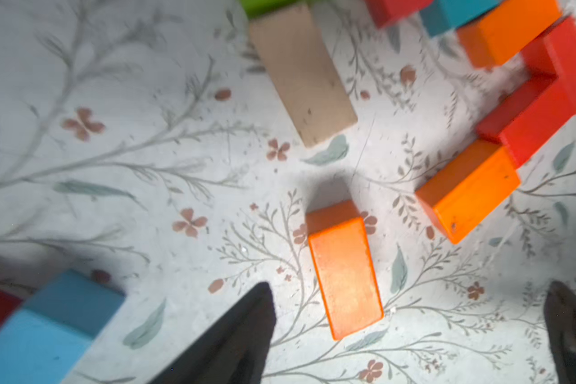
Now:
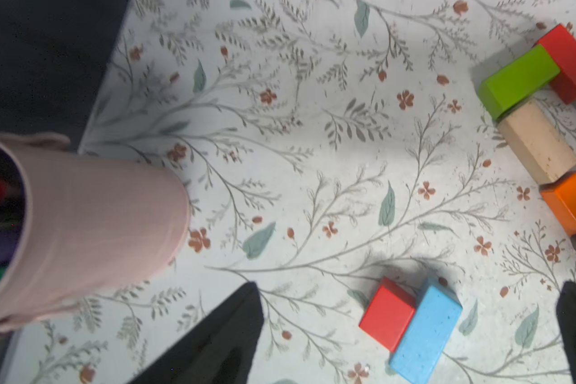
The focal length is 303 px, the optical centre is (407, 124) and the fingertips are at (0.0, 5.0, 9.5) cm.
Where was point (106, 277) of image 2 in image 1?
out of view
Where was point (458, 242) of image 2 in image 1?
[143, 216]
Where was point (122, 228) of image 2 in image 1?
out of view
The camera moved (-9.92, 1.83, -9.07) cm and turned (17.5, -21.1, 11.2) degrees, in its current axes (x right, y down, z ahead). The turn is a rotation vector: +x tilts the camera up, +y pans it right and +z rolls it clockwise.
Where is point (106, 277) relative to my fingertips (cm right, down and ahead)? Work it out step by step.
Match in image 1: out of view, so can't triangulate
Depth by eye ≈ 19.0 cm
Right of the camera ≈ -19.0 cm
Down from the camera ≈ 9.0 cm
From the fingertips = (right, down, depth) - fingertips = (-19.0, 9.0, 19.0) - (0.0, 5.0, 9.5) = (-19.0, 4.0, 9.5) cm
Between the fingers? no
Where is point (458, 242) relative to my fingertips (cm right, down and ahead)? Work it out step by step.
Match in image 1: (143, 216)
Lens distortion: small
Corrected for the turn = (143, 216) rotated by (-17.5, 21.1, -11.2) degrees = (301, 337)
Disparity in x = 301 - 458 = -157 px
Pixels from centre = 301 - 407 = -106 px
Depth = (focal length * move right - pixels from centre * move ahead) / disparity = (303 * (-9.92) - (-106) * (-9.07)) / (-157) = (-3005.76 - 961.42) / (-157) = -3967.18 / (-157) = 25.3 cm
Right of the camera ≈ 4.3 cm
Down from the camera ≈ 9.2 cm
From the fingertips = (right, down, depth) - fingertips = (4.3, 9.2, 25.3) - (0.0, 5.0, 9.5) = (4.3, 4.2, 15.8) cm
Between the fingers? no
